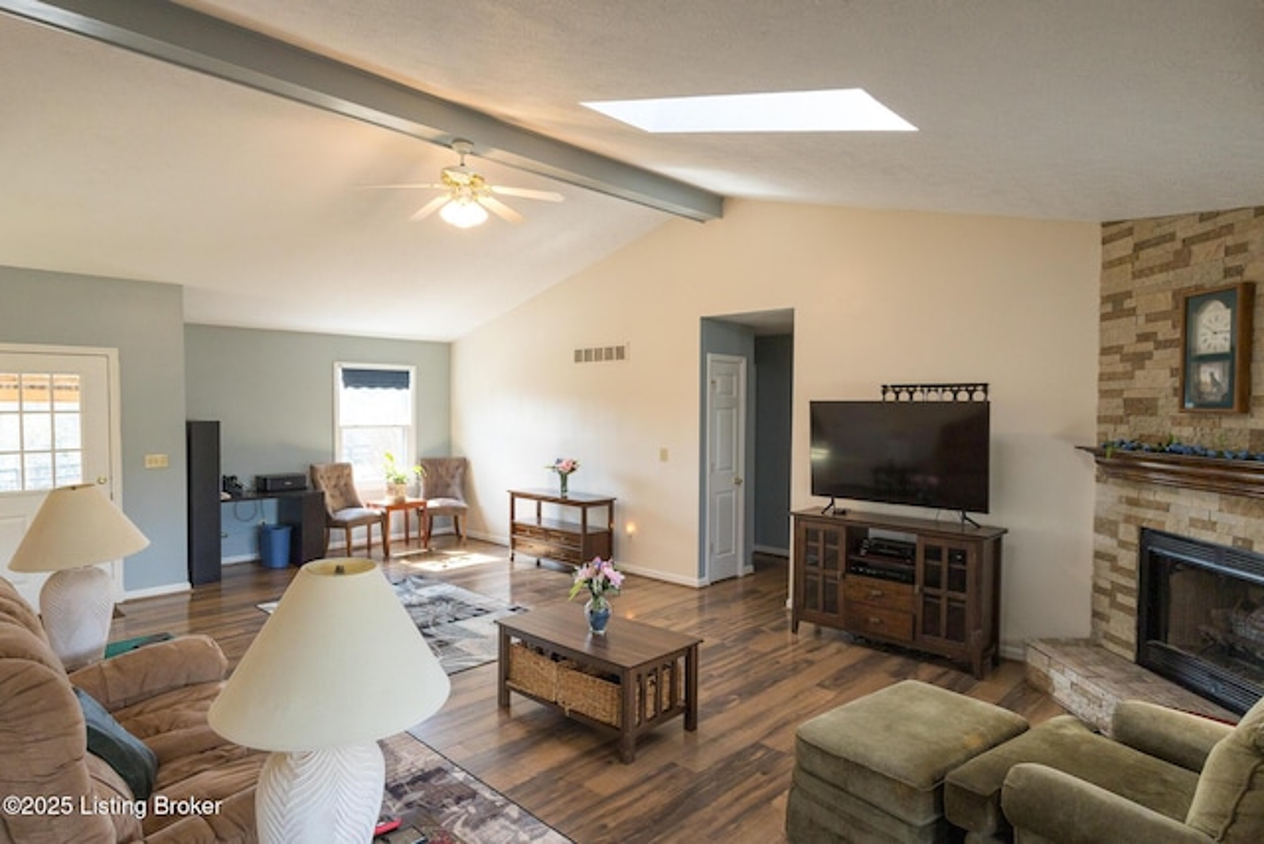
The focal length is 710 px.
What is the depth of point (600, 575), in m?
3.582
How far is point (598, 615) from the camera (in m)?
3.624
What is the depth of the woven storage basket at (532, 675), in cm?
373.0
